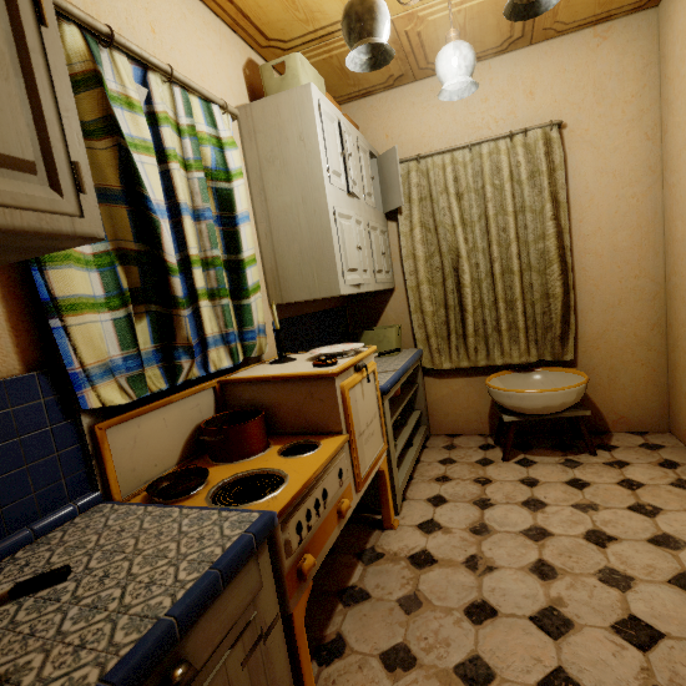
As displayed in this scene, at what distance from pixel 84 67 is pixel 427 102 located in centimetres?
255

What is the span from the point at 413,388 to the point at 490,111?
2208mm

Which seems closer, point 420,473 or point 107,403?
point 107,403

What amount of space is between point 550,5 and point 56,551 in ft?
7.71

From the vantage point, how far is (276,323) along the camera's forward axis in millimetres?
2119

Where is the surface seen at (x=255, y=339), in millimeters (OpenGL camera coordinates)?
(-447, 13, -2068)

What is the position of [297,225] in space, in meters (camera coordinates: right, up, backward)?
(-0.25, 0.66, -2.29)

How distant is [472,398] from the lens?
340cm

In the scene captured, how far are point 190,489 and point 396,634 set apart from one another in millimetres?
1014

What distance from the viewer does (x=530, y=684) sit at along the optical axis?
1277mm

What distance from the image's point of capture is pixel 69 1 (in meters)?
1.31

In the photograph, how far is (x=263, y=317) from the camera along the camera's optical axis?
2.22 metres

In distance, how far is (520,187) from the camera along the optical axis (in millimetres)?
2964

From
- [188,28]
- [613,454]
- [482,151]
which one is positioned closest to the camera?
[188,28]

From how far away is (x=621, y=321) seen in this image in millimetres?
2918

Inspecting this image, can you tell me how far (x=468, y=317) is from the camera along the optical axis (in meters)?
3.16

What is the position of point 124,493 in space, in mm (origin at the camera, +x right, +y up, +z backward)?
(-739, -511, -1373)

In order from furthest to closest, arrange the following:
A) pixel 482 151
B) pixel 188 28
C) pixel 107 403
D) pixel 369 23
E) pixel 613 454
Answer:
pixel 482 151 > pixel 613 454 > pixel 188 28 > pixel 369 23 > pixel 107 403

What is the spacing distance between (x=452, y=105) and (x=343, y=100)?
34.9 inches

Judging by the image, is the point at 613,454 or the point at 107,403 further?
the point at 613,454

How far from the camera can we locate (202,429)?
5.40 ft

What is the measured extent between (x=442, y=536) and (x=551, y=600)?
24.3 inches

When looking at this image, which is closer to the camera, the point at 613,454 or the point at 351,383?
the point at 351,383
